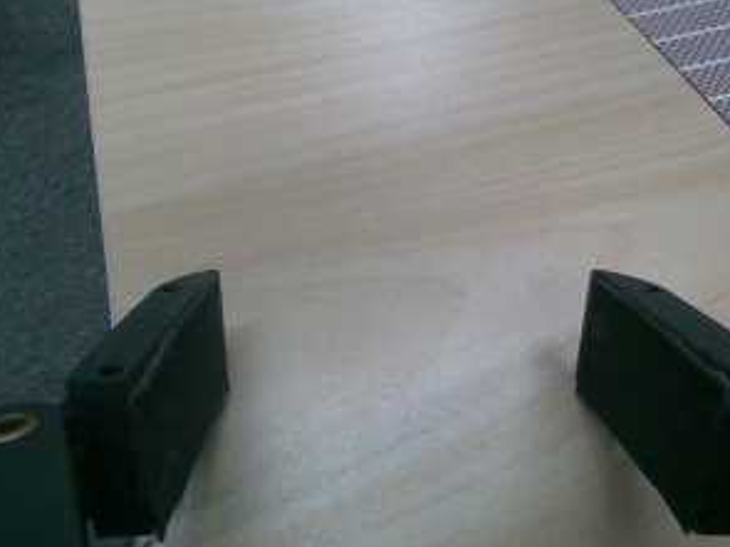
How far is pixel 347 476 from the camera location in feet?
0.317

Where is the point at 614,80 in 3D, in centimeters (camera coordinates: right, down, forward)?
(6.9, -5.4, 15.0)

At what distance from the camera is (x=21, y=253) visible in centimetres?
89.6

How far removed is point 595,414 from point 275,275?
0.070m

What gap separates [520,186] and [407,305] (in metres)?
0.043

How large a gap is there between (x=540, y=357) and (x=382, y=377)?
0.106ft

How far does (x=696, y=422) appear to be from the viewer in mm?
63

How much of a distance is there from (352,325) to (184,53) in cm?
9.8

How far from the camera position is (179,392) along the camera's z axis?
0.074 m

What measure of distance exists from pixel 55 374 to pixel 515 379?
0.854m

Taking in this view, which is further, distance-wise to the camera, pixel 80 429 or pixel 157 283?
pixel 157 283

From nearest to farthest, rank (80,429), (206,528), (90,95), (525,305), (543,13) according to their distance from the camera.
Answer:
(80,429), (206,528), (525,305), (90,95), (543,13)

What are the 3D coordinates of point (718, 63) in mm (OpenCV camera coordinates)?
(101, -60, 155)

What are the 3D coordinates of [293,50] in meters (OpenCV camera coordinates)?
(-0.021, -0.064, 0.154)

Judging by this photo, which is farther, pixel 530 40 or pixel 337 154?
pixel 530 40

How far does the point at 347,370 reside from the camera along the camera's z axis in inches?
4.19

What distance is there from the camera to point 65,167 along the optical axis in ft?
3.256

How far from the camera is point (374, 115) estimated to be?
0.141m

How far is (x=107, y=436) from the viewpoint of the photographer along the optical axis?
6.2 cm

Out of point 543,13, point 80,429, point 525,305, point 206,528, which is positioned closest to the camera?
point 80,429

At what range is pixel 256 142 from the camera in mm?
136

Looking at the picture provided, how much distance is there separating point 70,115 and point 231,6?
1.079m

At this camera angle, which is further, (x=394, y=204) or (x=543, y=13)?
(x=543, y=13)
